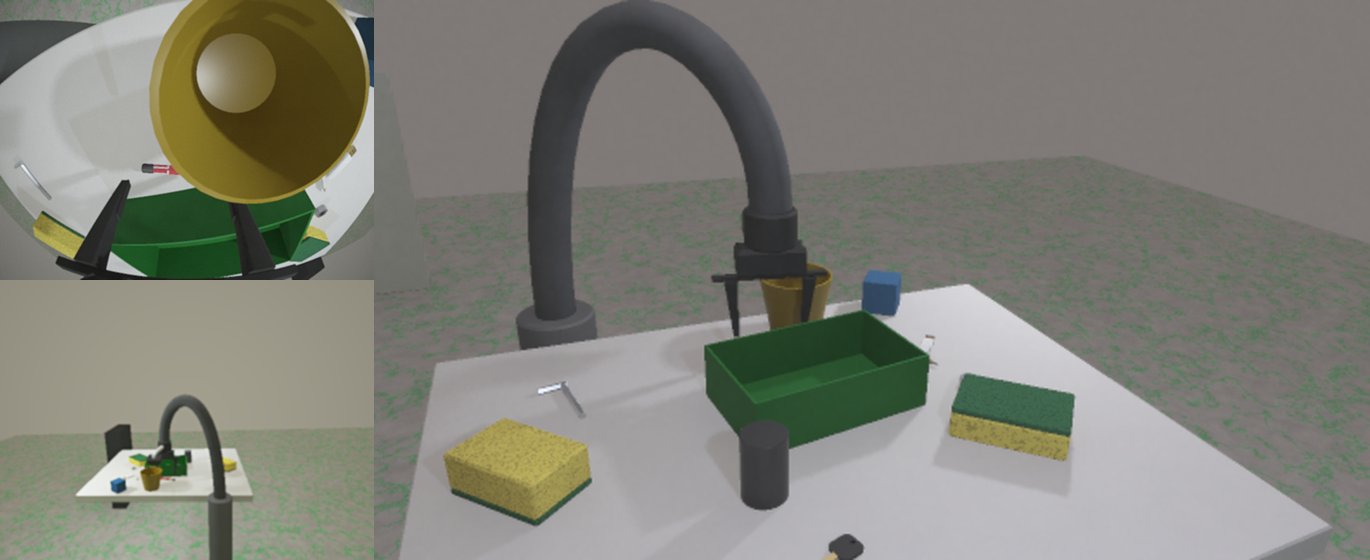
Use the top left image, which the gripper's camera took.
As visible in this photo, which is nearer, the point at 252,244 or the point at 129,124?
the point at 252,244

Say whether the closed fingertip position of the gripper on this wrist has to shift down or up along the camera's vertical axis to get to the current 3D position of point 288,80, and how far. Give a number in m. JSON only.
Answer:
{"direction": "up", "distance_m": 0.072}

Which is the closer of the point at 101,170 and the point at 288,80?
the point at 288,80

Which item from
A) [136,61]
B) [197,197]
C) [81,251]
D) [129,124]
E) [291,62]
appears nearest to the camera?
[81,251]

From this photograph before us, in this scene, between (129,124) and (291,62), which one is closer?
(291,62)

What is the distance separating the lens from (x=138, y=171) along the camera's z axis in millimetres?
165

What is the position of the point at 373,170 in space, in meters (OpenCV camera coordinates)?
(0.300, 0.049, 0.167)

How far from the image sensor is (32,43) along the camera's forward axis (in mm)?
147

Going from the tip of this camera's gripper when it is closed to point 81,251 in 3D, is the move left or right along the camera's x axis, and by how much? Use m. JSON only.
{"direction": "left", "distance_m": 0.048}

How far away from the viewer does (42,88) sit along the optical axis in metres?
0.12

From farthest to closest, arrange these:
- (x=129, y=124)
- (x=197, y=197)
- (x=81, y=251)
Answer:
(x=197, y=197)
(x=129, y=124)
(x=81, y=251)

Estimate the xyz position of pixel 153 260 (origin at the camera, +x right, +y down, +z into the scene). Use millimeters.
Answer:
(-50, 177, 215)

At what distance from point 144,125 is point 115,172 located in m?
0.07

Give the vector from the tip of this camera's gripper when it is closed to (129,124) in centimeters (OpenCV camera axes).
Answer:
(-4.0, -4.4, 1.4)

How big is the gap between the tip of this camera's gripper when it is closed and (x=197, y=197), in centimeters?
4.5

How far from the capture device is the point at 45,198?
8.13 inches

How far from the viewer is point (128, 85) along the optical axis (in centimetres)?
12.3

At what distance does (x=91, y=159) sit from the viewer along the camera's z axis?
16.0 centimetres

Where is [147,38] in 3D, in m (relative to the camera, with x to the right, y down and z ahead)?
(-0.027, -0.070, 0.106)

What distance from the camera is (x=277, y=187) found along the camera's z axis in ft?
0.25

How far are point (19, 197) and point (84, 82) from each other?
0.30m

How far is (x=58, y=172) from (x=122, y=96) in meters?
0.14

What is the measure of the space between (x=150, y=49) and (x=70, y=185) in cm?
18.5

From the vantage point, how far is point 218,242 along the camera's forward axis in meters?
0.23

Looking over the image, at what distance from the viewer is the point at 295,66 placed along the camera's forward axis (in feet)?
0.29

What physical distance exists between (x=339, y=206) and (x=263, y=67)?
27.9 cm

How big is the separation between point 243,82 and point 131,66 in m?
0.08
